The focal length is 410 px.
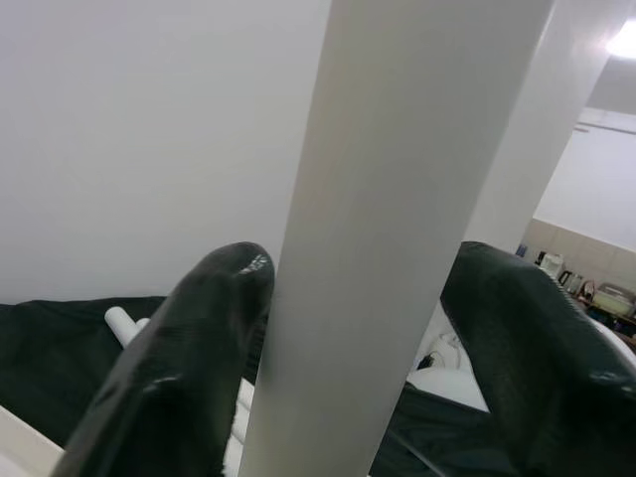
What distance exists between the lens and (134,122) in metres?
0.485

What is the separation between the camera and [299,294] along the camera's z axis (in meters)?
0.080

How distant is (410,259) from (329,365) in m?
0.027

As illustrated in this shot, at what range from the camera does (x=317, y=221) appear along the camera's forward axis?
0.074 metres

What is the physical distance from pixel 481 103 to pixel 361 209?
26 mm

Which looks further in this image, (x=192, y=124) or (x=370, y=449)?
(x=192, y=124)

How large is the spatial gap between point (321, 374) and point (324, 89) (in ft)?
0.180

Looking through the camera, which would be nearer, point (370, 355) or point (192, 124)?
point (370, 355)

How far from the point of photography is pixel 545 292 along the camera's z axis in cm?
6.7

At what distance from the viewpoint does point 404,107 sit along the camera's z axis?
6.5cm

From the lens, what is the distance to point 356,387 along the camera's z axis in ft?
0.263

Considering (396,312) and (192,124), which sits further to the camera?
(192,124)

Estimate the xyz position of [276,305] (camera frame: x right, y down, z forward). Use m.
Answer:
(-0.010, 0.015, 0.085)

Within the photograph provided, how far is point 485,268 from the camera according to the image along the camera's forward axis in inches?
3.12

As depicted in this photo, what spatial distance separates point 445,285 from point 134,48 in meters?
0.494

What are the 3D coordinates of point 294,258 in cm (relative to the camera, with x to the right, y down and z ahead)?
(-0.5, 0.4, 8.0)

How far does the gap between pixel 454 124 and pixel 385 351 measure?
4.4cm

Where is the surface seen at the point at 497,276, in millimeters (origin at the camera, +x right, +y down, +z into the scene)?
(34, 8, 76)

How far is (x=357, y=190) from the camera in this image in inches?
2.72

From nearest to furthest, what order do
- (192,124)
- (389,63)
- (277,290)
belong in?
(389,63)
(277,290)
(192,124)

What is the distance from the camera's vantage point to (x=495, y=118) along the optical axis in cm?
6.8

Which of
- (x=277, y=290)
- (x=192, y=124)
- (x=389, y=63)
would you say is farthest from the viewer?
(x=192, y=124)

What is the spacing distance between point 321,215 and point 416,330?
3.1 cm
